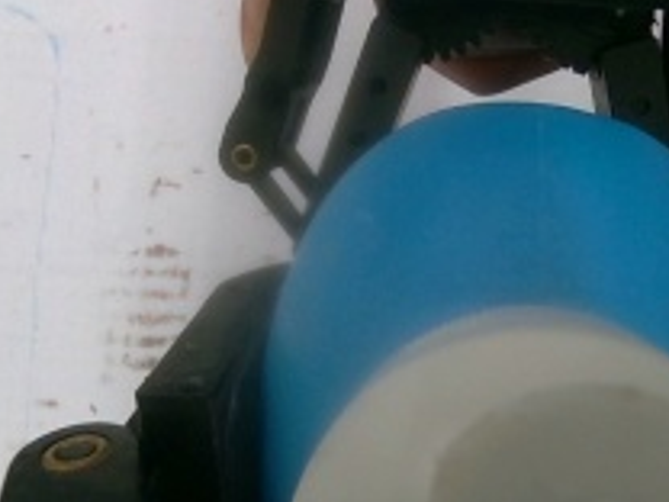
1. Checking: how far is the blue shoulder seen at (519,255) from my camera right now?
6 centimeters
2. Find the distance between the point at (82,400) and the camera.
36 centimeters
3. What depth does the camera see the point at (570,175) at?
7 centimeters
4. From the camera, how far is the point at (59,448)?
7 centimeters
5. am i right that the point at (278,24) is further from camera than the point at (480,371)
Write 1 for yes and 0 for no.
1
